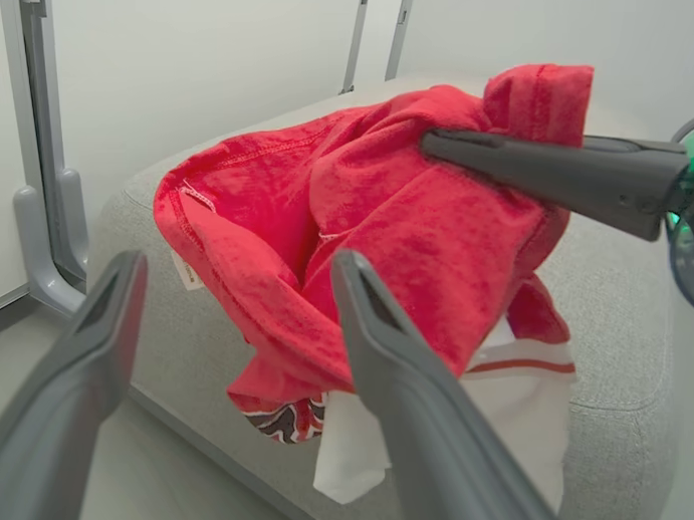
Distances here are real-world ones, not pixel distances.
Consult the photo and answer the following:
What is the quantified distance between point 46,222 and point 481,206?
0.711m

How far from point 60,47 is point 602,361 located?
70.0 cm

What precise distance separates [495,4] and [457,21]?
102mm

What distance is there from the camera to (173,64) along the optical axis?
801 mm

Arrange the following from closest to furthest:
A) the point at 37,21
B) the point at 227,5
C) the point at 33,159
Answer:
the point at 37,21
the point at 33,159
the point at 227,5

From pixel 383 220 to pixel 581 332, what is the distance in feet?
0.851

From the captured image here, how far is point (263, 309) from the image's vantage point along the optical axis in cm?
17.9

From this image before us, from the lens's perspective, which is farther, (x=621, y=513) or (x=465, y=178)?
(x=621, y=513)

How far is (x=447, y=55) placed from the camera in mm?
1365

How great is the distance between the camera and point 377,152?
197mm

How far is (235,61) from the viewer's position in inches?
37.76

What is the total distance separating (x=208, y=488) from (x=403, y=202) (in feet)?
1.725

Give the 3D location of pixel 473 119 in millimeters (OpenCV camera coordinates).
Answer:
(45, -52, 187)

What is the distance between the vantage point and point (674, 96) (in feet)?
3.746

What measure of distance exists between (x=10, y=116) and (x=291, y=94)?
766mm

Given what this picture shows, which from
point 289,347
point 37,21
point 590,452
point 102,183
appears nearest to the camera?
point 289,347

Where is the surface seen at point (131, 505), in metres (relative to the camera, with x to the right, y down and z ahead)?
(-0.245, 0.283, 0.536)

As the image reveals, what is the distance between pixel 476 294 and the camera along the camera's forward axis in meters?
0.173

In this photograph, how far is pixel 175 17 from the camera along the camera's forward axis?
0.762 meters

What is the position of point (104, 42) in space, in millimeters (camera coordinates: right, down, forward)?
(-355, -323, 655)

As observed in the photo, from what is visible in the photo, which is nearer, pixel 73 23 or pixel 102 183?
pixel 73 23

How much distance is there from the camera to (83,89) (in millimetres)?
654
